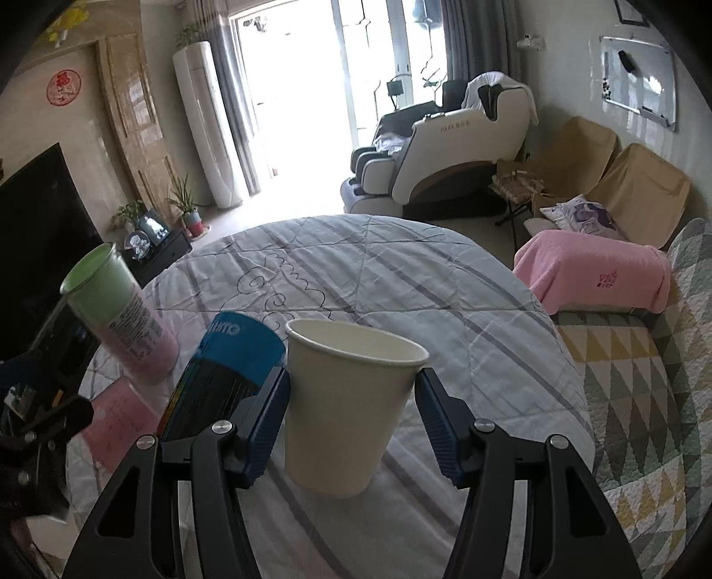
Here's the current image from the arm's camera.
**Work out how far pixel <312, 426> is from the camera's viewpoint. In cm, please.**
The camera sees pixel <312, 426> at a depth of 10.8 cm.

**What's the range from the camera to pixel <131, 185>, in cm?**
In this image, the depth of pixel <131, 185> is roughly 141.7 cm.

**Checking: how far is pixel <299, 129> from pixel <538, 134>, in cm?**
Measured in 3D, the distance from pixel <299, 129> to pixel <538, 134> is 245.2 cm.

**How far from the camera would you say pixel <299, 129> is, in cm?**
Pixel <299, 129> lies at roughly 261.4 cm from the camera.

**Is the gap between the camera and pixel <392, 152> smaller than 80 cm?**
no

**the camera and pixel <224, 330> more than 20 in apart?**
no

